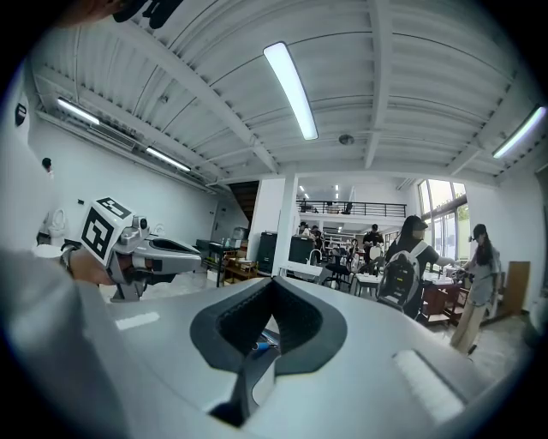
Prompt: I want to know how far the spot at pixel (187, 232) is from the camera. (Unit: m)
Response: 4.19

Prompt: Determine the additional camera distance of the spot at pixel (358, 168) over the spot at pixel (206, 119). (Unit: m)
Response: 0.42

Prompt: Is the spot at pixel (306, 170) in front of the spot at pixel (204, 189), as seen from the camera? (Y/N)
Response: Y

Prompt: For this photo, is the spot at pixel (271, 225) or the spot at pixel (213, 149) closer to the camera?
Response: spot at pixel (213, 149)

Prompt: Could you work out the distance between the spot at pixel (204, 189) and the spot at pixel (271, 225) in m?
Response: 2.93

